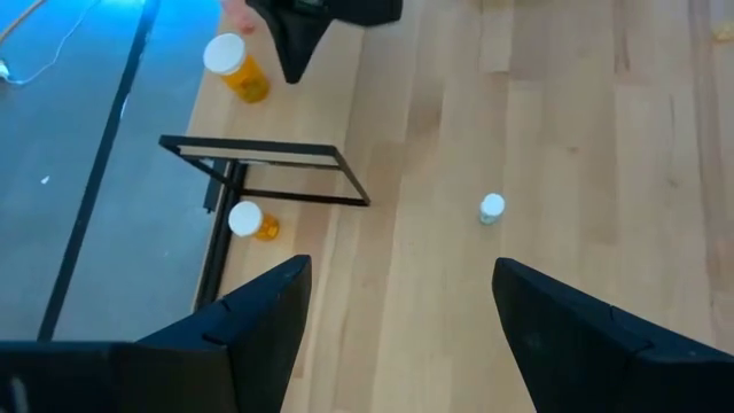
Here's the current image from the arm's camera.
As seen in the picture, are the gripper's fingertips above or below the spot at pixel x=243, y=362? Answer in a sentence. The gripper's fingertips appear above the spot at pixel x=243, y=362 in the picture.
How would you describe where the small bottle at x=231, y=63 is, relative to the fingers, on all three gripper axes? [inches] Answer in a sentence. The fingertips need to go 6.1 inches left, 2.7 inches up and 12.3 inches forward.
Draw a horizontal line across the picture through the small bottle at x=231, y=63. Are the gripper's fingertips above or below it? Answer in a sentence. In the picture, the gripper's fingertips are below the small bottle at x=231, y=63.
